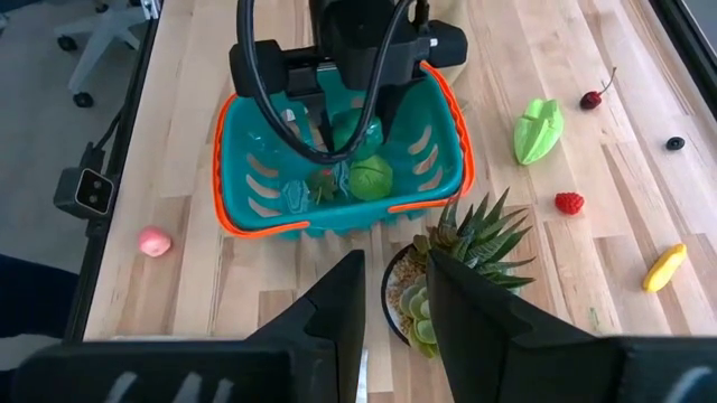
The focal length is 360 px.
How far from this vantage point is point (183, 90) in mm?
497

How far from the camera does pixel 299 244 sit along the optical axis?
0.398m

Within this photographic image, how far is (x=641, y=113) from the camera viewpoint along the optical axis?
43.6 cm

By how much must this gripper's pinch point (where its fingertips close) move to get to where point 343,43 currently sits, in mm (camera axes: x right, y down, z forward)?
(-25, -122, 125)

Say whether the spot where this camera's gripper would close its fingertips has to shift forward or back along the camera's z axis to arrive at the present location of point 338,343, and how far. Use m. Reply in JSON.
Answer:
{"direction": "back", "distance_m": 0.049}

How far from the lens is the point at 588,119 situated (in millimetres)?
438

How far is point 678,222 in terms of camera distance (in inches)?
14.98

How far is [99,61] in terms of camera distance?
170.7cm

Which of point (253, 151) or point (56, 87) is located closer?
point (253, 151)

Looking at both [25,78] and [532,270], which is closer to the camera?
[532,270]

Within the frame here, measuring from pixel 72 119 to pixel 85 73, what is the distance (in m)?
0.211

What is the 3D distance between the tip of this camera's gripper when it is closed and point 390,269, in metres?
0.224

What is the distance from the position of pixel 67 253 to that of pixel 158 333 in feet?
4.270

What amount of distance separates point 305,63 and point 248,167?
0.156 meters

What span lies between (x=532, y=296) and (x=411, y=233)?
0.136 m

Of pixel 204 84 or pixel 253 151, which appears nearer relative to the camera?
pixel 253 151

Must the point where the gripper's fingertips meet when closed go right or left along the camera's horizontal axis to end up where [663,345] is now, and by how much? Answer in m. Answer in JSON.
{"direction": "right", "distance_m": 0.018}

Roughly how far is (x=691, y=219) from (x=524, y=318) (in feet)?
1.471

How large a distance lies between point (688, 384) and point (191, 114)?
53.3 cm

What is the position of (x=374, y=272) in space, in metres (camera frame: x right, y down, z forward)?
(0.010, 0.073, 0.380)

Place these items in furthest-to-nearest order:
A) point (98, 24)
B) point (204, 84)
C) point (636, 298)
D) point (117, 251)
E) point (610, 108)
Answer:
point (98, 24)
point (204, 84)
point (610, 108)
point (117, 251)
point (636, 298)

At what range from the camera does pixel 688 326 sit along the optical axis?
0.341 metres

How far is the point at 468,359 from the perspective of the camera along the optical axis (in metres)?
0.073

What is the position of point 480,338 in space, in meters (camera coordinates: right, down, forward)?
(0.021, 0.025, 0.067)

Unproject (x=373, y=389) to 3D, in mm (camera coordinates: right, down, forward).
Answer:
(8, 173, 335)

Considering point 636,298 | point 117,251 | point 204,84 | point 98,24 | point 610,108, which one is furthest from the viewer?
point 98,24

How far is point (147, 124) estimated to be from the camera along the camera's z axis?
0.477 meters
